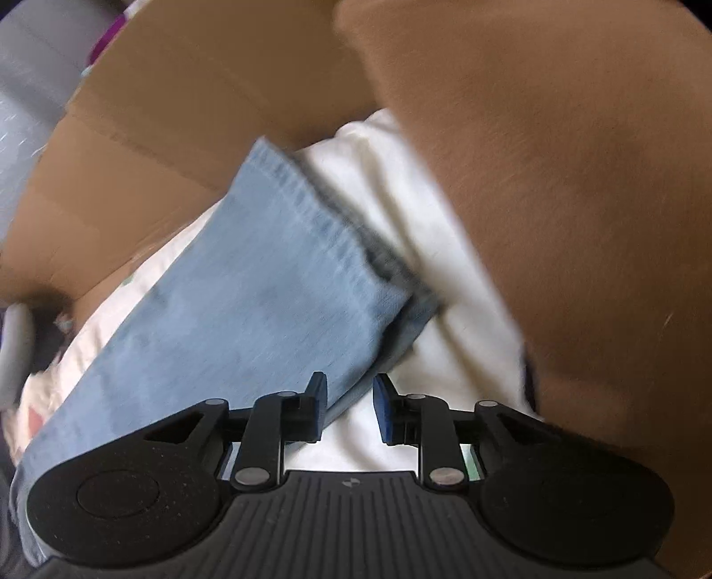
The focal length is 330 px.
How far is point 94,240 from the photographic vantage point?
0.383 metres

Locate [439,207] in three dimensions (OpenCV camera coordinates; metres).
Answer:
(0.051, -0.062, 0.203)

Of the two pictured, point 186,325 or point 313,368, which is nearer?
point 313,368

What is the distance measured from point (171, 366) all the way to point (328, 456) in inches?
7.29

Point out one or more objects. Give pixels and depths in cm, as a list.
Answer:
- jeans (249, 312): 24.9 cm

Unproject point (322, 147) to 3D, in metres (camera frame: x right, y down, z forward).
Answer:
(-0.032, -0.138, 0.269)

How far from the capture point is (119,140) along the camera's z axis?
235 mm

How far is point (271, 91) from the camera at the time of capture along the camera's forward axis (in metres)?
0.229

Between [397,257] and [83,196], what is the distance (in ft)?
1.335

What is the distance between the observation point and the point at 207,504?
0.150 feet

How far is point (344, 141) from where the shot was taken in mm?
257

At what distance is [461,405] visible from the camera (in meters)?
0.160

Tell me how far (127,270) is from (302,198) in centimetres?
36.1

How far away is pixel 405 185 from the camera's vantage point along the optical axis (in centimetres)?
21.7

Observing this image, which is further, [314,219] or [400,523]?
[314,219]

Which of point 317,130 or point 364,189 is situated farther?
point 317,130

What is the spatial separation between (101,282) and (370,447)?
0.585m

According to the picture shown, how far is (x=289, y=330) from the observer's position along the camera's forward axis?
0.741 feet
